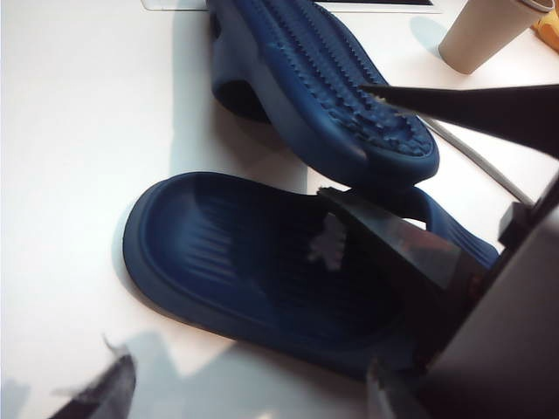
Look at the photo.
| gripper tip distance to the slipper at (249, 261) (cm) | 13.5 |
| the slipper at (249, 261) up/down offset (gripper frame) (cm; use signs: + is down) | 5.7 |
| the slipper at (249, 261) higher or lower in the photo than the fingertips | higher |
